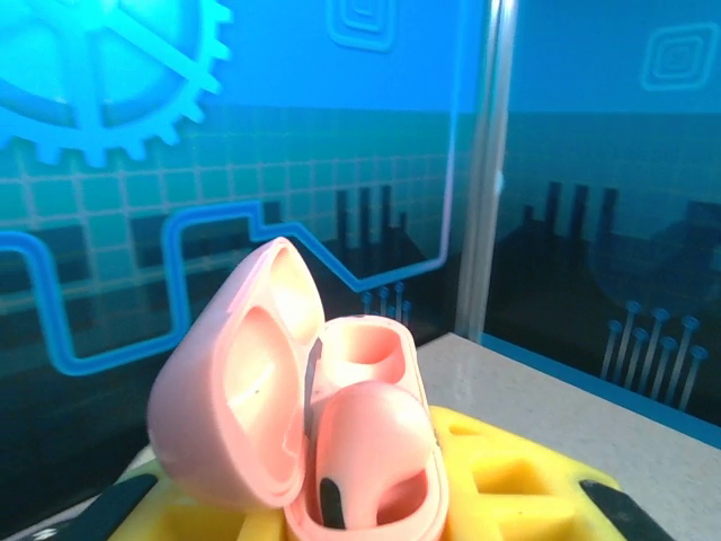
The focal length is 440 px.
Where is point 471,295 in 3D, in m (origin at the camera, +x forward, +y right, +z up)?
(0.845, 0.214, -0.050)

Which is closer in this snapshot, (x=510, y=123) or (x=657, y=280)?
(x=657, y=280)

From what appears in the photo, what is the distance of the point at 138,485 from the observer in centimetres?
6.4

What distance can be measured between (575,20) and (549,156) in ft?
0.640

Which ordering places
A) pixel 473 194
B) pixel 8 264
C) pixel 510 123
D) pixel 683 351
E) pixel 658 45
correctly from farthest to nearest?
pixel 473 194
pixel 510 123
pixel 683 351
pixel 658 45
pixel 8 264

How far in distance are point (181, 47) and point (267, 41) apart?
3.87 inches

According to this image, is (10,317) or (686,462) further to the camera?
(686,462)

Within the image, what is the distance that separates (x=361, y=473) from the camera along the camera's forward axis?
5.7 cm

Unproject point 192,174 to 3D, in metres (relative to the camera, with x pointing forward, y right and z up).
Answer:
(0.463, -0.179, 0.101)

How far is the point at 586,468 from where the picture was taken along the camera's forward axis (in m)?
0.065

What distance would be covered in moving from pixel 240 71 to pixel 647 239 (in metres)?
0.591

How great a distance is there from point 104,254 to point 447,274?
0.571 meters

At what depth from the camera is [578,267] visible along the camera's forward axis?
0.710 meters

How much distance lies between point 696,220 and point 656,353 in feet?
0.665

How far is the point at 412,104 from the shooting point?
65.3 cm

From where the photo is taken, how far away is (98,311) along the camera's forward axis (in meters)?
0.432

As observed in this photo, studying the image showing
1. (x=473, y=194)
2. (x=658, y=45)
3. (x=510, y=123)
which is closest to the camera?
(x=658, y=45)

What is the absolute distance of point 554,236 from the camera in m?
0.727

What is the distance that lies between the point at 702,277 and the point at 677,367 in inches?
5.45

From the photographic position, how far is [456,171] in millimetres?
761

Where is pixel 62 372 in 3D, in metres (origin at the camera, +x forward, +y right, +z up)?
(0.423, -0.290, -0.100)

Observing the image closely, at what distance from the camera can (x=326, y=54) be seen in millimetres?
536

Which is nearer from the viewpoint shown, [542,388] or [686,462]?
[686,462]
